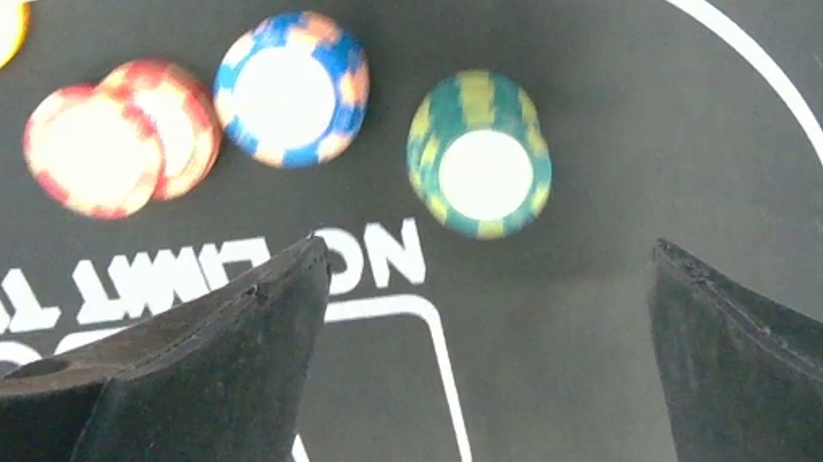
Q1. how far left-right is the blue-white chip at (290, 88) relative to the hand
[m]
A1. Left: 0.056 m

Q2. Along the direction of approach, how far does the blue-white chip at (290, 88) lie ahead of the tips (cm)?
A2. 5.3 cm

